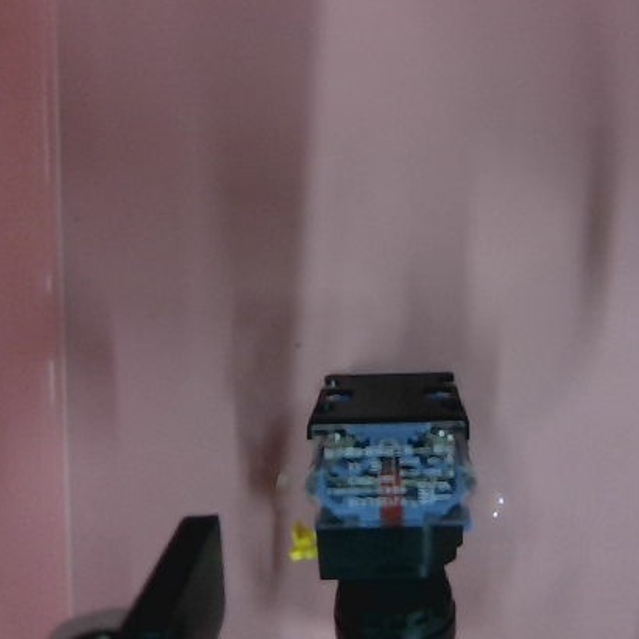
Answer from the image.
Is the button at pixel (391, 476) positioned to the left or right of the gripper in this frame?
Left, judging by the image.
